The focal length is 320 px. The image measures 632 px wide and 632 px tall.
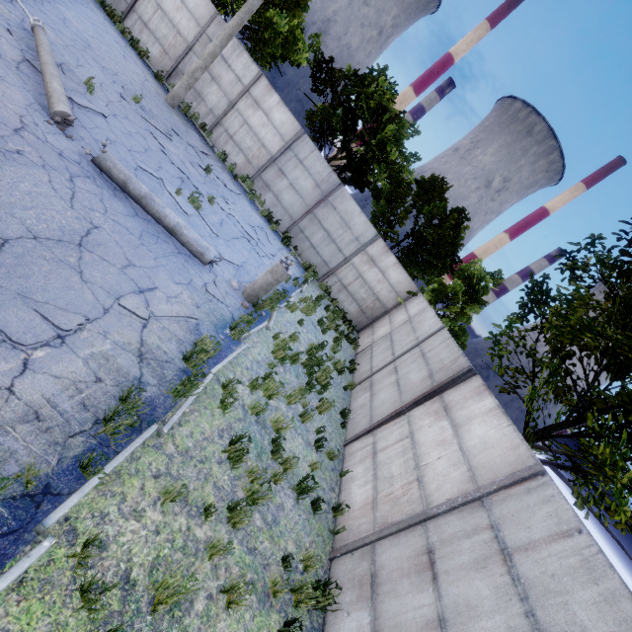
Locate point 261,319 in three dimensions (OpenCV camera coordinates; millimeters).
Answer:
(-1490, 94, 8594)

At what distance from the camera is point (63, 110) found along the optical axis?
625cm

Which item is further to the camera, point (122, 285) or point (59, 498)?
point (122, 285)

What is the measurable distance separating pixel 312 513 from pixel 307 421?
1830 millimetres

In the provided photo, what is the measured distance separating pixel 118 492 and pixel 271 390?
3.42 m

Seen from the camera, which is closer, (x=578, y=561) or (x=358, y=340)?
(x=578, y=561)

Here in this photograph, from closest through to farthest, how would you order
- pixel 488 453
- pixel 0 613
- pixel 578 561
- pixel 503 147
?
pixel 0 613 < pixel 578 561 < pixel 488 453 < pixel 503 147

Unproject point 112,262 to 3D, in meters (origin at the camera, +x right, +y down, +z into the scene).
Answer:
(-3.48, -0.92, 5.39)

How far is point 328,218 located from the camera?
15055 millimetres

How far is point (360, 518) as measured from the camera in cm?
576

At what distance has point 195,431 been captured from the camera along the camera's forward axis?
475 cm

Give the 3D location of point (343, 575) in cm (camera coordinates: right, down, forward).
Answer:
(43, 412, 502)

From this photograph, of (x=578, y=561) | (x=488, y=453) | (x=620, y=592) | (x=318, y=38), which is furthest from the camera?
(x=318, y=38)

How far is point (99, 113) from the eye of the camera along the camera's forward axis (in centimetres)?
790

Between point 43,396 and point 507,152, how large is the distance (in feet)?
291

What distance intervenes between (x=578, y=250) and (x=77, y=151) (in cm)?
1105

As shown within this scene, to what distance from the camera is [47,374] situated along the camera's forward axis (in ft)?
11.8

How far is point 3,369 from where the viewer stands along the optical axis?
10.7ft

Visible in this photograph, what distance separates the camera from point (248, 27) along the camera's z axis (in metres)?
15.8

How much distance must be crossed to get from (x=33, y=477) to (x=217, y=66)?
16819mm

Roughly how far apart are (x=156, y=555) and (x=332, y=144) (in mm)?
24159

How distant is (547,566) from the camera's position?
3.45 metres

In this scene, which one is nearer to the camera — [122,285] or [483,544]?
[483,544]
